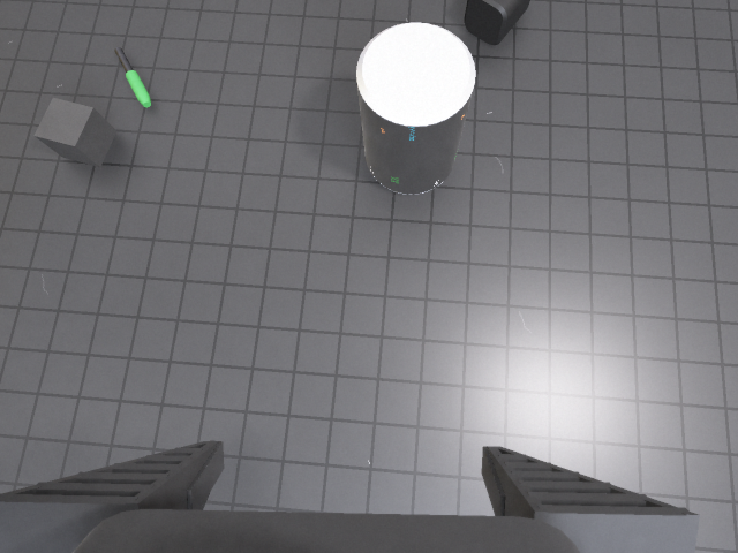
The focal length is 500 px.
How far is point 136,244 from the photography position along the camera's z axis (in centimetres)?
40.6

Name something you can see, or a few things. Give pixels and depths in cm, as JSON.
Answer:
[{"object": "can", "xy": [413, 104], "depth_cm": 30.2}, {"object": "plug", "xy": [134, 80], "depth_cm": 43.3}, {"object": "cube", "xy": [76, 131], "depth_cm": 39.4}]

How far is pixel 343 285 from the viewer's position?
390 mm

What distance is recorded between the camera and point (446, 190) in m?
0.405

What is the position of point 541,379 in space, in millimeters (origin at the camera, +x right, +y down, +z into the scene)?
(126, 76, 365)

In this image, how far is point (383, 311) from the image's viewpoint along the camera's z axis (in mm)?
383

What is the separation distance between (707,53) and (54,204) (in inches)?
22.17

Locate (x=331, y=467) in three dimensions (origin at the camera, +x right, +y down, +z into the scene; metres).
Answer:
(-0.026, 0.135, 0.357)

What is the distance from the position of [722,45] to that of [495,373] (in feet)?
1.148

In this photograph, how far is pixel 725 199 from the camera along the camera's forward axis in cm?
39.2

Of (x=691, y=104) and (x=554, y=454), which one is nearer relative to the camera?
(x=554, y=454)

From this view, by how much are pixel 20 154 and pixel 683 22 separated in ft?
1.905

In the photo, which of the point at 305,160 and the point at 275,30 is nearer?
the point at 305,160

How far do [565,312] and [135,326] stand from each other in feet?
1.071

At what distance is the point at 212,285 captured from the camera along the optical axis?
1.295 feet

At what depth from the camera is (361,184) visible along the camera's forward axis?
410mm

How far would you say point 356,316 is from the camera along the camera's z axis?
38.3 cm
